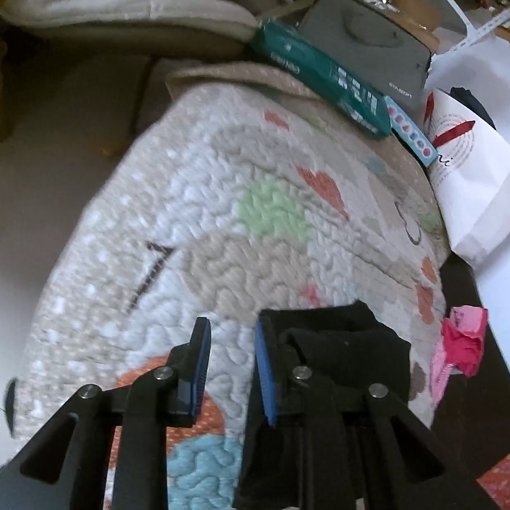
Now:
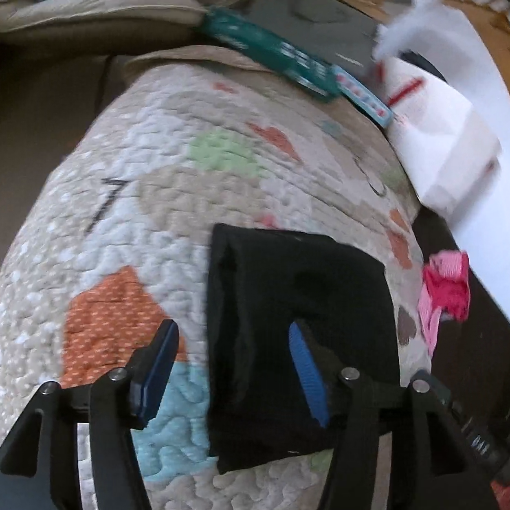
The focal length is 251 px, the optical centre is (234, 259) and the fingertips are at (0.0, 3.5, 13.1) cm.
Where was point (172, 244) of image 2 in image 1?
[219, 327]
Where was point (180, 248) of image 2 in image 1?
[227, 332]
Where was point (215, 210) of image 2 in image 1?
[263, 286]
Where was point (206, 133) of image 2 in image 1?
[257, 184]
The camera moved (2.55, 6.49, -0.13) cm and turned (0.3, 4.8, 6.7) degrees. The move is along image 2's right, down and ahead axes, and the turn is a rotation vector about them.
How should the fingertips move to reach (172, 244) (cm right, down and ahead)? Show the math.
In image 1: (219, 327)
Lens distortion: small
Without the rotation = (219, 327) rotated by (-0.3, -4.8, -6.7) degrees = (206, 331)
Parallax in y = 331 - 244 = 87 px
Pixels from centre = 331 - 259 = 72 px
Depth = (focal length × move down - pixels from centre × move ahead) / parallax = (251 × 6.49 - 72 × (-0.13)) / 87 = (1628.99 - (-9.36)) / 87 = 1638.35 / 87 = 18.8 cm
Right of the camera = (x - centre x) × depth / focal length = (172 - 234) × 18.8 / 251 = -4.6 cm
Down from the camera = (y - centre y) × depth / focal length = (244 - 259) × 18.8 / 251 = -1.1 cm
From the fingertips = (right, down, depth) - fingertips = (-4.6, -1.1, 18.8) - (0.0, 3.5, 13.1) = (-4.6, -4.6, 5.7) cm
Would the fingertips close on that exact spot? no
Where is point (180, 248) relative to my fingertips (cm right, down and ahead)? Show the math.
In image 1: (227, 332)
Lens distortion: small
Without the rotation = (227, 332) rotated by (-0.3, -4.8, -6.7) degrees = (215, 335)
Parallax in y = 335 - 248 = 87 px
Pixels from centre = 335 - 259 = 76 px
Depth = (focal length × move down - pixels from centre × move ahead) / parallax = (251 × 6.49 - 76 × (-0.13)) / 87 = (1628.99 - (-9.88)) / 87 = 1638.87 / 87 = 18.8 cm
Right of the camera = (x - centre x) × depth / focal length = (180 - 234) × 18.8 / 251 = -4.0 cm
Down from the camera = (y - centre y) × depth / focal length = (248 - 259) × 18.8 / 251 = -0.8 cm
From the fingertips = (right, down, depth) - fingertips = (-4.0, -0.8, 18.8) - (0.0, 3.5, 13.1) = (-4.0, -4.3, 5.7) cm
Would the fingertips close on that exact spot? no
